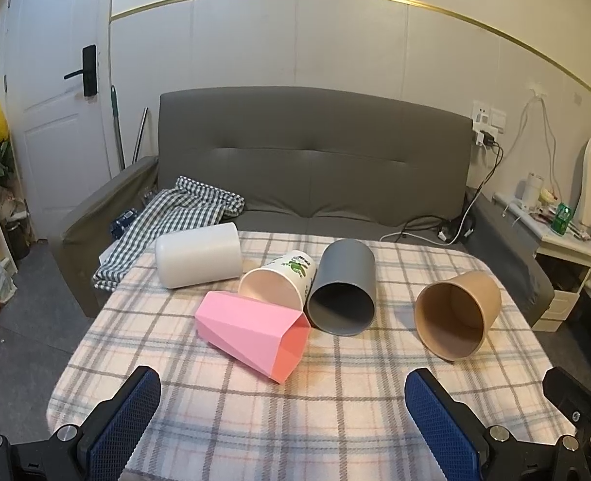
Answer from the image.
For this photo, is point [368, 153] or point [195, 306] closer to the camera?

point [195, 306]

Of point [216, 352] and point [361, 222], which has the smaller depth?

point [216, 352]

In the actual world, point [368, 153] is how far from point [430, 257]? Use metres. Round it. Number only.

0.60

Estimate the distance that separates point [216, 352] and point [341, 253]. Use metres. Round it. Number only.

0.17

